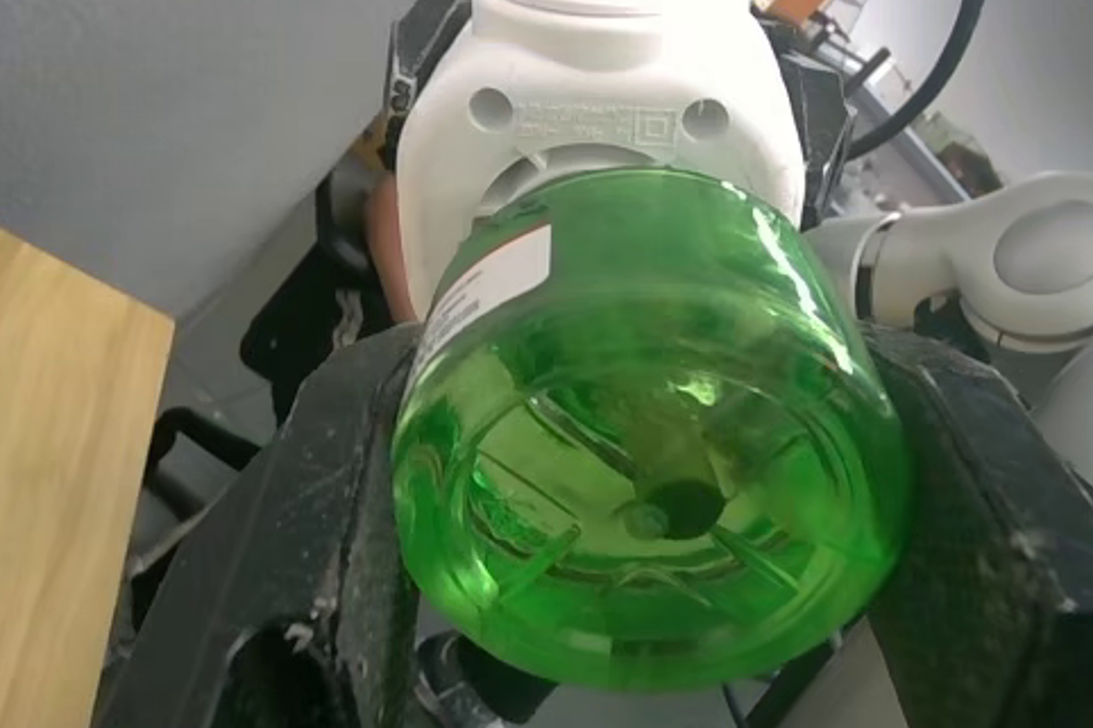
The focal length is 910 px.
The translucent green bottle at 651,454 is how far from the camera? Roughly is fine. approximately 8 cm
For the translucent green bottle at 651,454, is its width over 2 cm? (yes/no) yes
